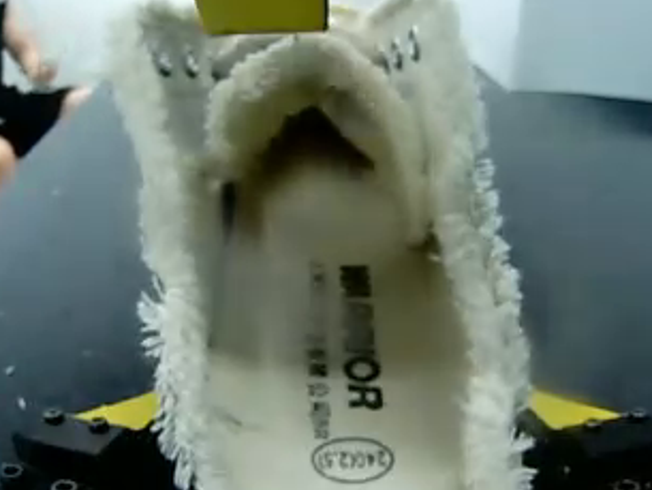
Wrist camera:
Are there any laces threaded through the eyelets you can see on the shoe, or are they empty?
They look empty.
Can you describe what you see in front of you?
A cream-coloured shoe with frayed, fluffy edges and dark printing on its insole fills the view above a dark surface, with part of a hand at the left edge.
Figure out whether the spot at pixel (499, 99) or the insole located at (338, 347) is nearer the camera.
Of the insole located at (338, 347) and the spot at pixel (499, 99), nearest the camera position is the insole located at (338, 347).
